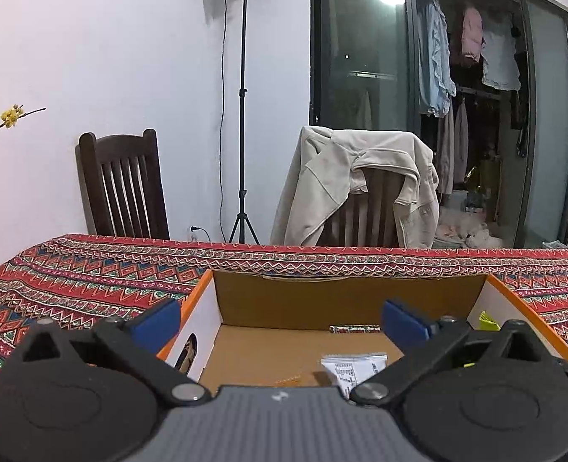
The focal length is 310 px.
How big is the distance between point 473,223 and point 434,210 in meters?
2.464

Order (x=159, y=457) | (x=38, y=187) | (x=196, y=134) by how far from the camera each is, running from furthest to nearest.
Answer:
(x=196, y=134)
(x=38, y=187)
(x=159, y=457)

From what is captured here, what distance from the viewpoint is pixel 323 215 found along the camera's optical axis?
1.066 metres

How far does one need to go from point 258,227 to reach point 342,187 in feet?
2.804

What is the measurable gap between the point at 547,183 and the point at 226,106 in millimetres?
2437

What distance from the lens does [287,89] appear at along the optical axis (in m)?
1.655

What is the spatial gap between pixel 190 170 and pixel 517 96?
11.194 ft

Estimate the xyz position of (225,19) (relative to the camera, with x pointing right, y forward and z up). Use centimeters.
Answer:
(-32.1, 143.7, 117.0)

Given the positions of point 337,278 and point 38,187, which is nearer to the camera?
point 337,278

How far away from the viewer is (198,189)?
149.2cm

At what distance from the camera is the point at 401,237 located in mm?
1093

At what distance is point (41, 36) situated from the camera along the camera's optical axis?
0.427 meters

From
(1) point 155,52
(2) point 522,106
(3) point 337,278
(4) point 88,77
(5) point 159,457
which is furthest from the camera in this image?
(2) point 522,106

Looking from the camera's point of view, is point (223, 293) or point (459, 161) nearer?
point (223, 293)

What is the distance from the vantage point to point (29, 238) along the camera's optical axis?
1.631 ft

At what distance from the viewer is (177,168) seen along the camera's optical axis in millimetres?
1256

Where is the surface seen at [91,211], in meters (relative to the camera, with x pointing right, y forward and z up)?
(-0.510, 0.723, 0.048)

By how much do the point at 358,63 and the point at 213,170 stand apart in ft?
3.692

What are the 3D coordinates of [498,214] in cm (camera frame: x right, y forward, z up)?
(263.1, 320.3, 18.3)

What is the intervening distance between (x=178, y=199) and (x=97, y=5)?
0.859m

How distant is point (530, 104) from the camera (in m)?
1.647

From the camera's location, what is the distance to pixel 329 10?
5.215ft

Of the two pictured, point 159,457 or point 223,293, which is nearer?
point 159,457
